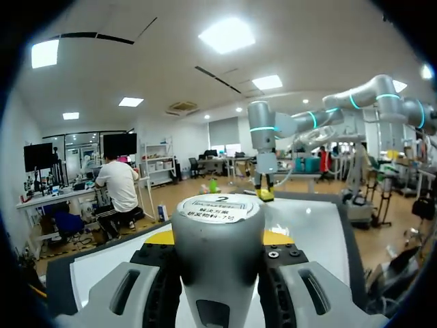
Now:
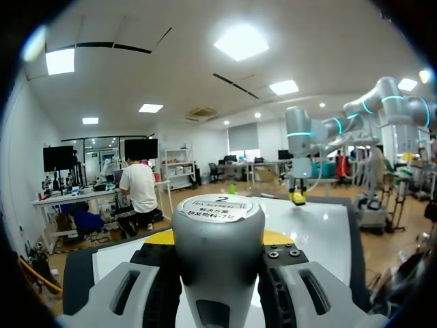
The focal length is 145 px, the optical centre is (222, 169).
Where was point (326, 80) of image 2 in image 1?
[311, 77]
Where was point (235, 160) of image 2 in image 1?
[215, 154]
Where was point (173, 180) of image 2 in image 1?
[153, 176]
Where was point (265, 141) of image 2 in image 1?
[245, 136]
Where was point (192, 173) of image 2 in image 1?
[173, 168]
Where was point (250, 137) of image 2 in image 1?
[231, 131]
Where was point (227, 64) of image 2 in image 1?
[211, 57]
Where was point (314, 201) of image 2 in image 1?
[301, 198]
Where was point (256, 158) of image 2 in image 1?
[237, 153]
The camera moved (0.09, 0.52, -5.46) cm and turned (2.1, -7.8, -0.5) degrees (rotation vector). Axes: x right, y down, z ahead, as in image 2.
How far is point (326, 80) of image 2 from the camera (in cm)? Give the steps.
Same point in image 1: (311, 77)
Lens distortion: too large to triangulate
Estimated depth ≈ 215.5 cm
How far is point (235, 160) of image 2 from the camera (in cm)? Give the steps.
Same point in image 1: (215, 154)
Lens distortion: small
Without the rotation = (215, 154) rotated by (-2.1, 7.8, 0.5) degrees = (235, 159)
Shift in y = 159 − 160 = -1 px, too small to triangulate
Estimated depth ≈ 598.8 cm
